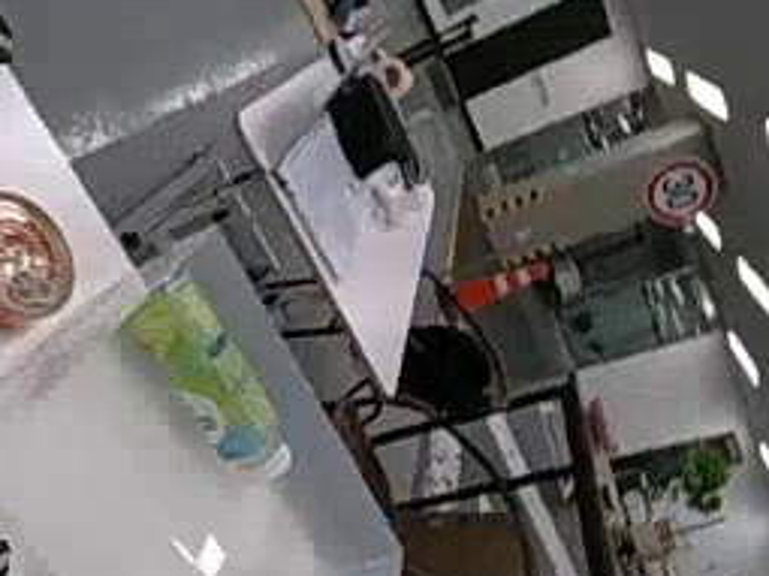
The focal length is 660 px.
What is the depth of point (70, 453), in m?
0.396
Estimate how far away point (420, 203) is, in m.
1.960
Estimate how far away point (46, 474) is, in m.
0.375
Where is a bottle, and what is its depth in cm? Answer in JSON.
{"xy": [173, 327], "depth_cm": 45.7}
